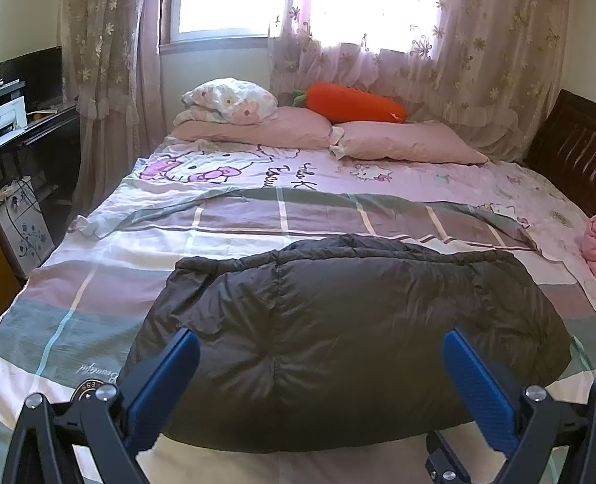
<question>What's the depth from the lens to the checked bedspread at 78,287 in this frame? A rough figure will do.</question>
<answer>46 cm</answer>
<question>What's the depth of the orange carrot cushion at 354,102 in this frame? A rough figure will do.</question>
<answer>122 cm</answer>
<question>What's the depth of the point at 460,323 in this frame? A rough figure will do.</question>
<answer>30 cm</answer>
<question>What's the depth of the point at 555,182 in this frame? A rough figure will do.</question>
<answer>114 cm</answer>
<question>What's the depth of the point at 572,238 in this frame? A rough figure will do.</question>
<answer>71 cm</answer>
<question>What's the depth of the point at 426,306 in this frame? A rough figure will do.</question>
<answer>31 cm</answer>
